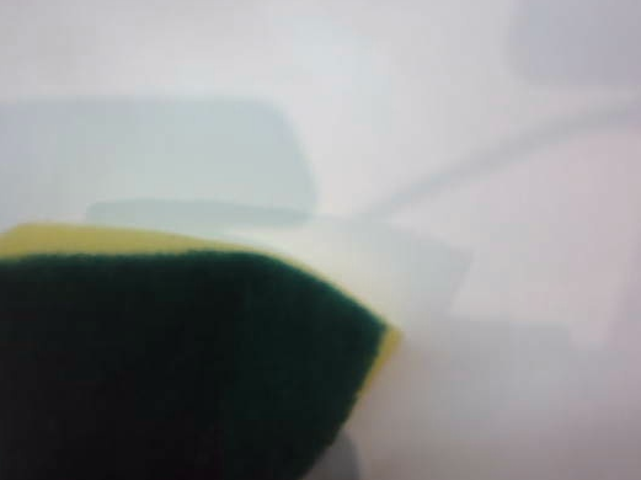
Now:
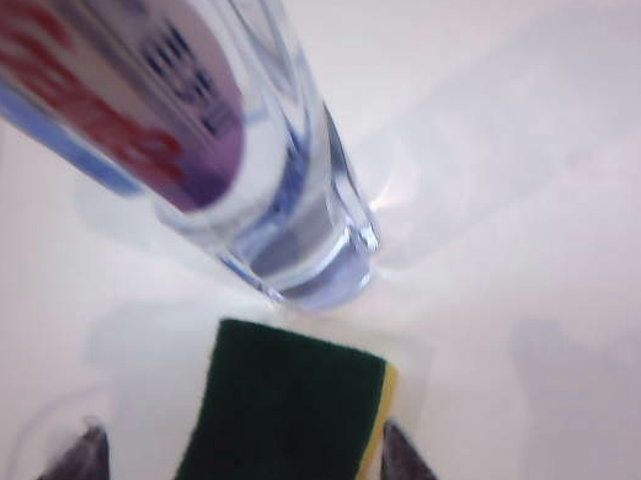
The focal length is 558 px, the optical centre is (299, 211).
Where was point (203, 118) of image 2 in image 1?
out of view
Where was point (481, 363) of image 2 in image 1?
out of view
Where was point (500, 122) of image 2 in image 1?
out of view
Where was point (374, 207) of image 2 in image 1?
out of view
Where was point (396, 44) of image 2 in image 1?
out of view
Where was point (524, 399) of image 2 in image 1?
out of view
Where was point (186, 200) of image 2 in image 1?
out of view
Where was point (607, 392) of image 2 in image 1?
out of view
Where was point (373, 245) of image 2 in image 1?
out of view
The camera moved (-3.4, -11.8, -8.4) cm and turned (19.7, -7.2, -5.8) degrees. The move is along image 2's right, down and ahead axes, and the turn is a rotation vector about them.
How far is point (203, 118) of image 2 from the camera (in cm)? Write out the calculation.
In image 1: out of view, so can't triangulate
Depth by eye: about 10.7 cm
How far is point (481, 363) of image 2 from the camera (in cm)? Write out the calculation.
In image 1: out of view, so can't triangulate
Depth by eye: about 22.1 cm
